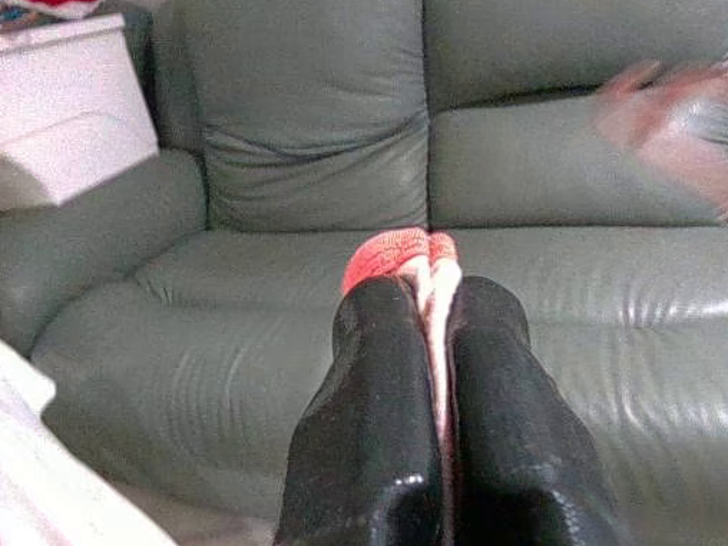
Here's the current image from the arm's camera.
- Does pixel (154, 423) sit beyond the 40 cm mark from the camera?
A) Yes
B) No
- A
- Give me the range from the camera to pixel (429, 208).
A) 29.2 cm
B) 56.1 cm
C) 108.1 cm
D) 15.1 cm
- C
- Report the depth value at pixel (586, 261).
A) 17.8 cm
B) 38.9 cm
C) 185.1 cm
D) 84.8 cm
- D
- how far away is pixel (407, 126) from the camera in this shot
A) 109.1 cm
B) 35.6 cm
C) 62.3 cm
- A
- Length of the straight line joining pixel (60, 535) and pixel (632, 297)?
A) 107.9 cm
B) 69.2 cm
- B
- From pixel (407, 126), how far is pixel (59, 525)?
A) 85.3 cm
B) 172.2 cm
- A
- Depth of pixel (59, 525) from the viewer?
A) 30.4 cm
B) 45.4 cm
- B
